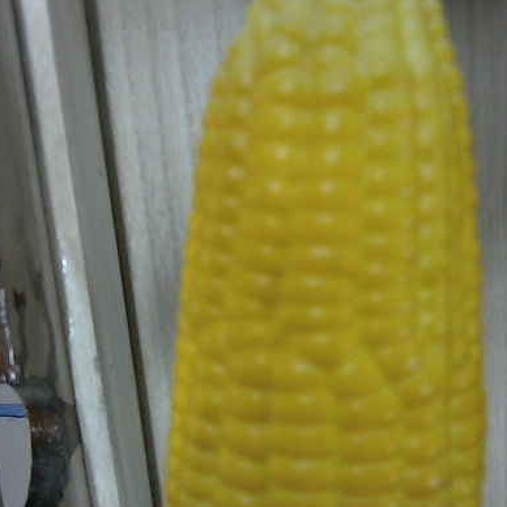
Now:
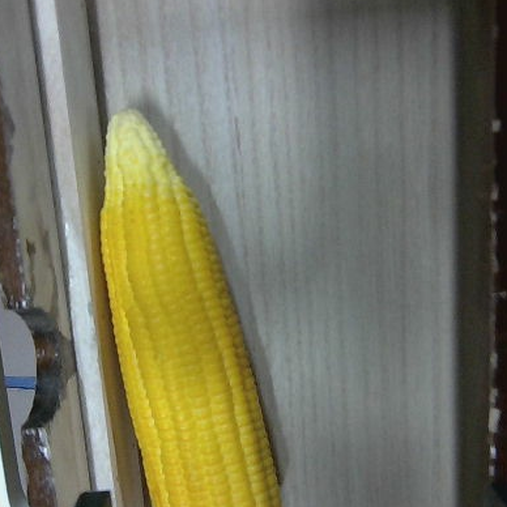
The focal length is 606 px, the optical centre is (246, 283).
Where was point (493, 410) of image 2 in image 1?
out of view
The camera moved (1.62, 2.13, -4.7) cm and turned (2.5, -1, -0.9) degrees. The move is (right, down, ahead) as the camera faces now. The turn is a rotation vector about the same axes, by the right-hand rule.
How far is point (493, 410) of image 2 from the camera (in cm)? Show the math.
Match in image 1: out of view, so can't triangulate
Estimated depth ≈ 17.3 cm
